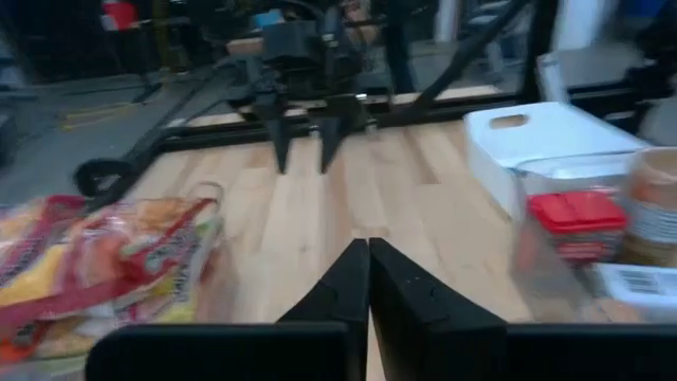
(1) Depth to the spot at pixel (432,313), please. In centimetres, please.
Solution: 6.1 centimetres
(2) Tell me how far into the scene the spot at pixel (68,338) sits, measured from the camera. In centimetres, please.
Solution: 23.6 centimetres
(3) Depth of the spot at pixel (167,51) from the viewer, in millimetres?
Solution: 4439 millimetres
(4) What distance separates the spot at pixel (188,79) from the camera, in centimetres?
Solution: 458.5 centimetres
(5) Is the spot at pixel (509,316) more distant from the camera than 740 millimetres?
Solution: Nope
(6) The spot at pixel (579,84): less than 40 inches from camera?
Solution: Yep
